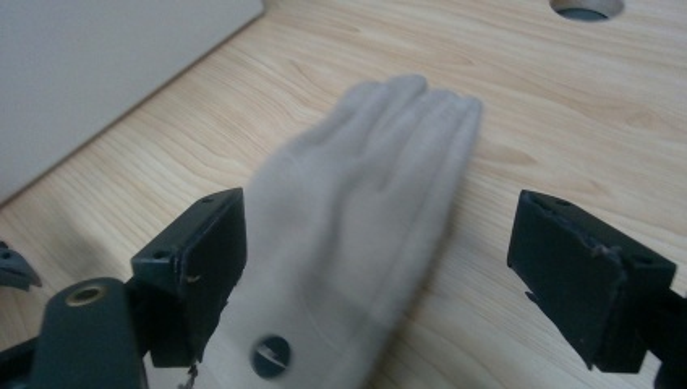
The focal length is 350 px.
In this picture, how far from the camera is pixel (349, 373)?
14.0 cm
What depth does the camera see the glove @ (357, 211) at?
19.0 cm
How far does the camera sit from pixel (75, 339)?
5.2 cm
